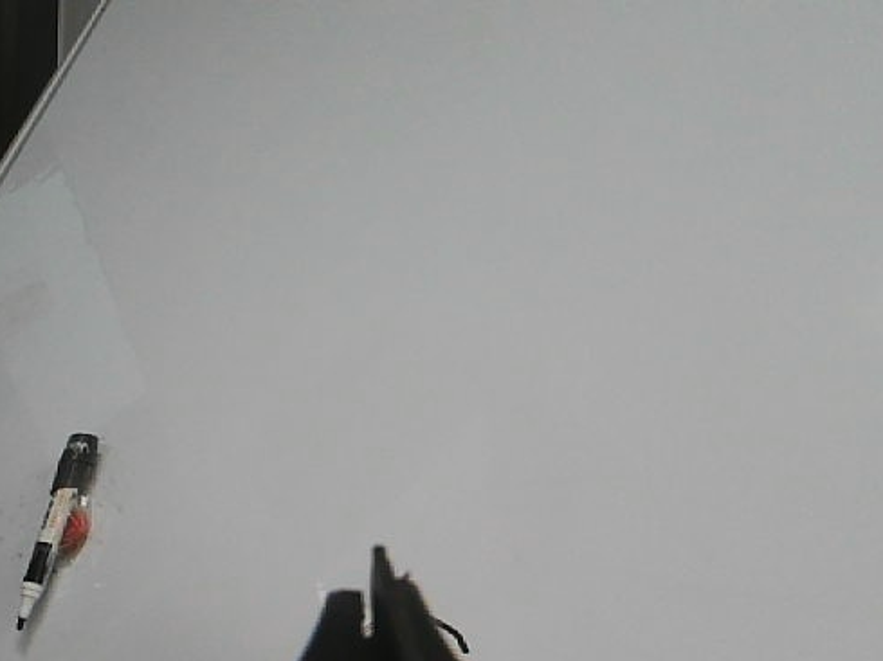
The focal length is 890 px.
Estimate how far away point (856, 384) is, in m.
0.415
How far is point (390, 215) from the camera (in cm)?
61.0
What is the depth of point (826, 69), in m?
0.485
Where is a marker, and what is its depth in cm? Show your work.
Position in the image: (80, 458)
Edges: (22, 628), (86, 435)
Span in the image = √((86 − 22)² + (628 − 435)²) = 203 px
Real span ≈ 13.9 cm
Depth = focal length × real span ÷ span in the image = 890 × 13.9 ÷ 203 = 60.9 cm
